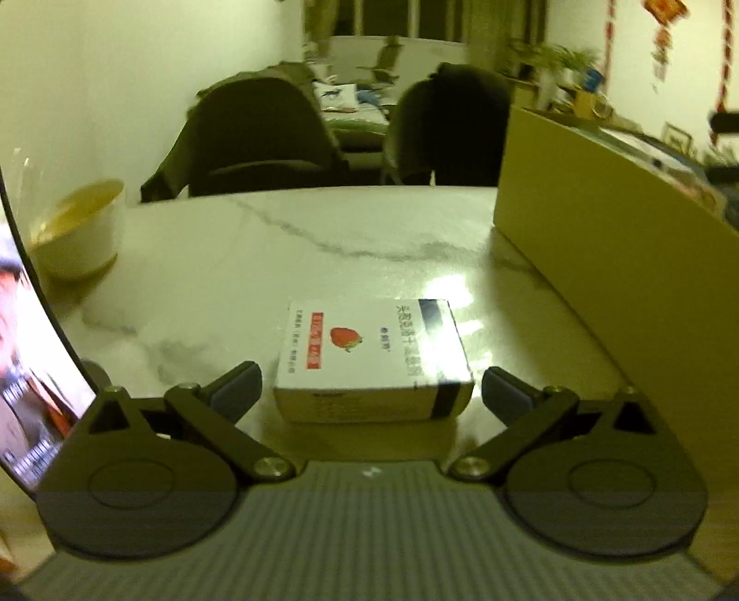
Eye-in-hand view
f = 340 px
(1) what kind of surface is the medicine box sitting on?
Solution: It's on a white, marble-look tabletop with grey veins.
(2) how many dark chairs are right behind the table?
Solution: two chairs
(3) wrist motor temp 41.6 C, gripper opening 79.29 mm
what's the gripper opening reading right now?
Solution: The gripper opening reads 79.29 mm.
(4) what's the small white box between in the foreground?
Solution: It's between the two black gripper fingers.
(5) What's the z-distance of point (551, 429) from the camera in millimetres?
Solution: 71
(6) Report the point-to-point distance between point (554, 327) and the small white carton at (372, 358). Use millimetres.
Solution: 134
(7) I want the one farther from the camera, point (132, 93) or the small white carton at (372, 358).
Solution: point (132, 93)
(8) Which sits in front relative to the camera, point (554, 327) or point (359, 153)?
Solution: point (554, 327)
